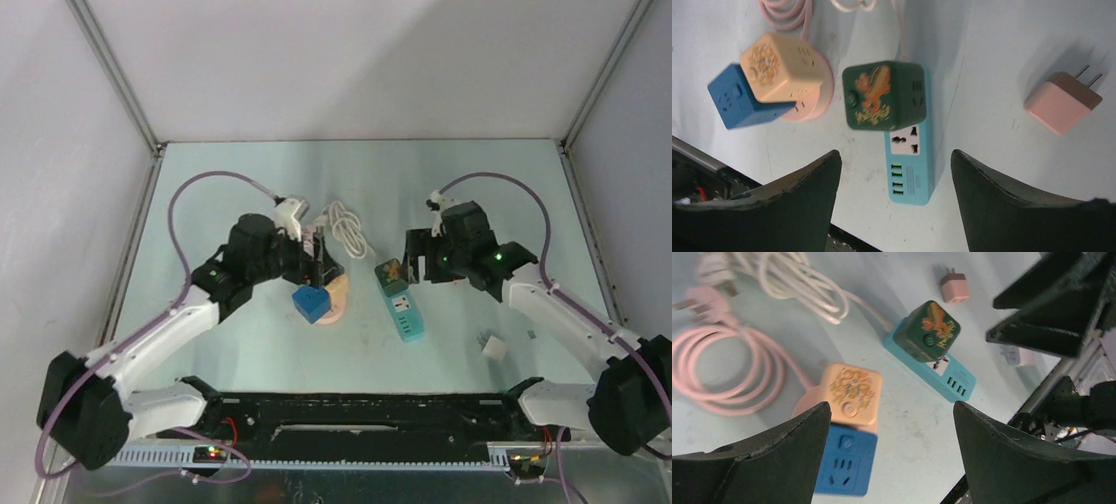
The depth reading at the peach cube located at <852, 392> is 21.7 centimeters.
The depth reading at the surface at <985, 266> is 46.4 centimeters.
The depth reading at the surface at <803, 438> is 10.5 centimeters.
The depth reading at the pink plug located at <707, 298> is 22.7 centimeters.
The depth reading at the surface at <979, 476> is 10.3 centimeters.
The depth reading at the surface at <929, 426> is 35.1 centimeters.
